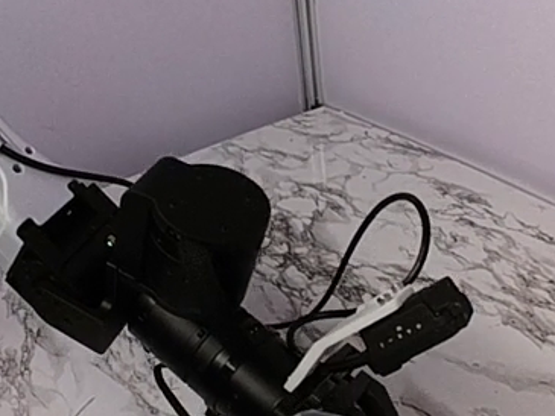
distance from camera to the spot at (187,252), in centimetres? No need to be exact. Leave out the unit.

23

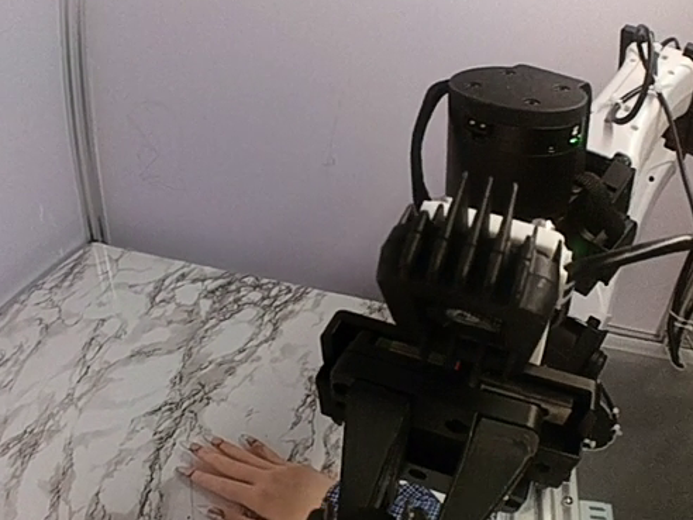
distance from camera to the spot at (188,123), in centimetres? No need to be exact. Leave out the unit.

69

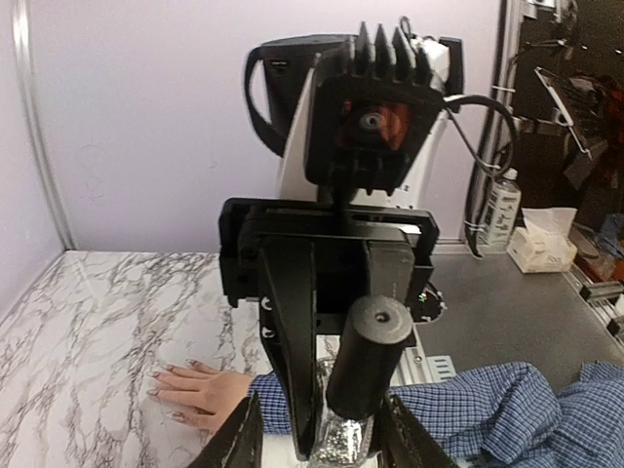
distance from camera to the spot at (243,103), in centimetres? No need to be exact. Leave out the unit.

58

